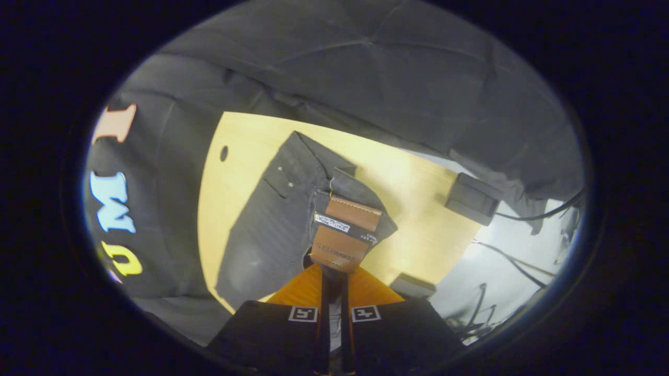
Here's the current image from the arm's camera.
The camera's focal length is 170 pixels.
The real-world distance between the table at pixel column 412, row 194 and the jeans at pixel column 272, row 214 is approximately 0.207 metres.
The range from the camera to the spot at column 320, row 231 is 0.114 metres.
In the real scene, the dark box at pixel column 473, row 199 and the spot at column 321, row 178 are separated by 0.173 metres, point to point.
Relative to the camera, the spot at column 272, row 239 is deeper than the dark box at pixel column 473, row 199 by 0.130 metres.
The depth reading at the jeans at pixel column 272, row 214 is 0.253 metres.
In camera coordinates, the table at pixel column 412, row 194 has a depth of 0.159 metres.
